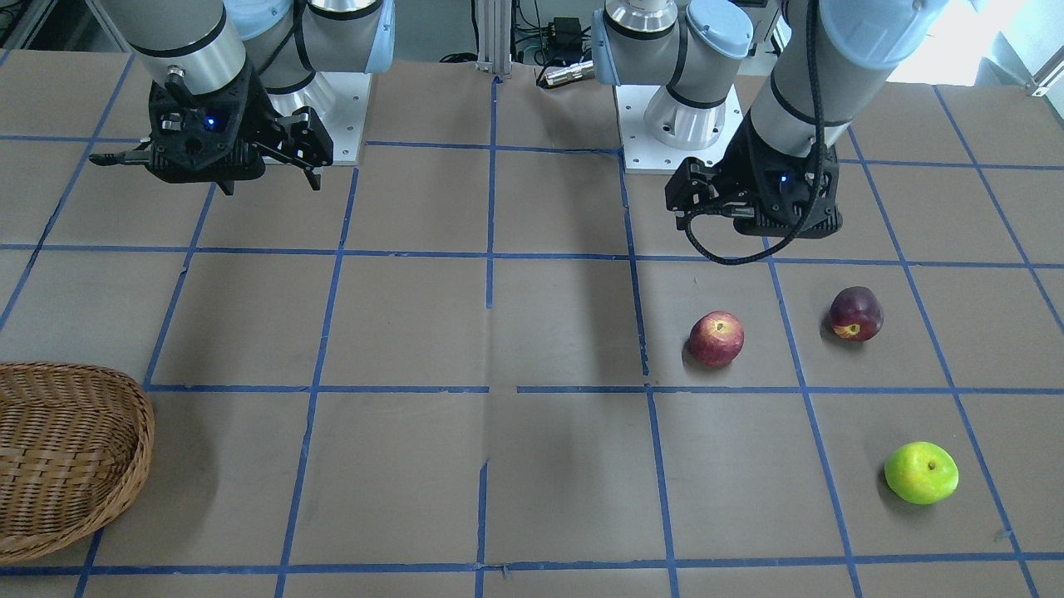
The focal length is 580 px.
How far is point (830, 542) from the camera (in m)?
0.767
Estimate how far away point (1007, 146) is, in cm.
115.6
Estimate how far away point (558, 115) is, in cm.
113.7
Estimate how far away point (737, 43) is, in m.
0.922
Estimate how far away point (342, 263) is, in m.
0.949
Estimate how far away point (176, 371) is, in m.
0.840
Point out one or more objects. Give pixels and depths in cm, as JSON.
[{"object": "woven wicker basket", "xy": [76, 441], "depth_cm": 77.1}, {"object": "aluminium frame post", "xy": [494, 17], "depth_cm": 108.8}]
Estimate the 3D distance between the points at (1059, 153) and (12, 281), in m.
1.897
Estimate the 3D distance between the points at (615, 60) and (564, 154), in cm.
20.4
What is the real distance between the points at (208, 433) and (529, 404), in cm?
44.7
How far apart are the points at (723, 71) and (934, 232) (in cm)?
48.5
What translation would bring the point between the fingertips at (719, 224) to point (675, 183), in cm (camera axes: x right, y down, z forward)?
-6.7, -3.3, -6.9
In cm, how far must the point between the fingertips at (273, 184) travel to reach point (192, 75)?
19.6
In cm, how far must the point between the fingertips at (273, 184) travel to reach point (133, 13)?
24.9
